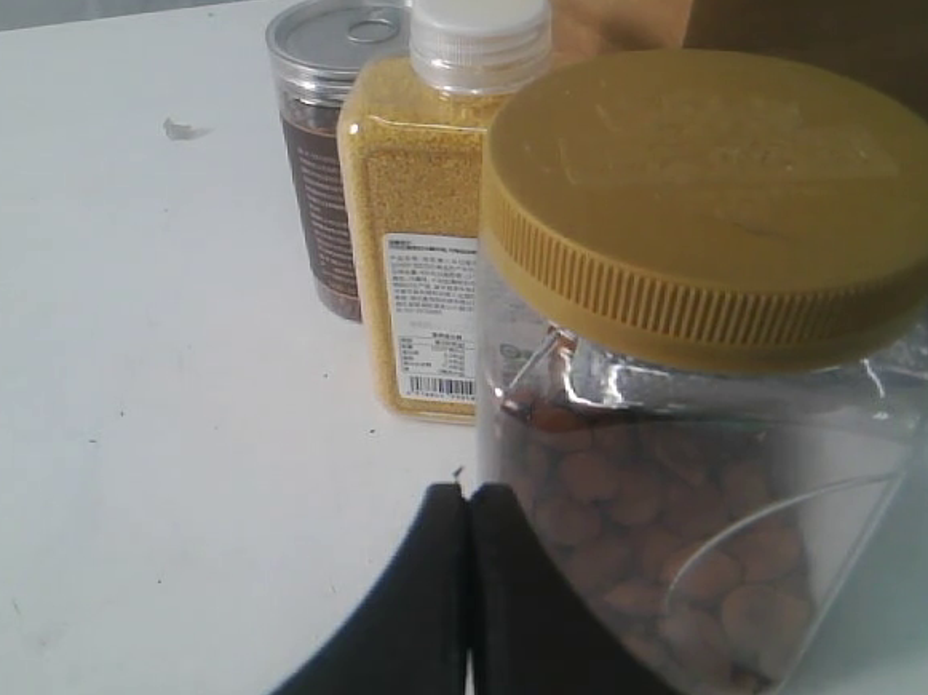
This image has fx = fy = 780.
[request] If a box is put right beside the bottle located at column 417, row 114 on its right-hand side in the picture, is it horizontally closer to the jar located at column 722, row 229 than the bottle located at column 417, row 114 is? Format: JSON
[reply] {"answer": "yes"}
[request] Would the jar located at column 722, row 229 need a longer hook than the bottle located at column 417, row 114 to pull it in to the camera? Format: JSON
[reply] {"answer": "no"}
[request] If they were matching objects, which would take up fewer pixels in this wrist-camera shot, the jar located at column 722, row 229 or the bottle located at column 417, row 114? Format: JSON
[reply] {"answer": "the bottle"}
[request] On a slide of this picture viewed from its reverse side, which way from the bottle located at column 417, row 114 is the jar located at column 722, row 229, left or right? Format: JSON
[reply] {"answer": "left"}
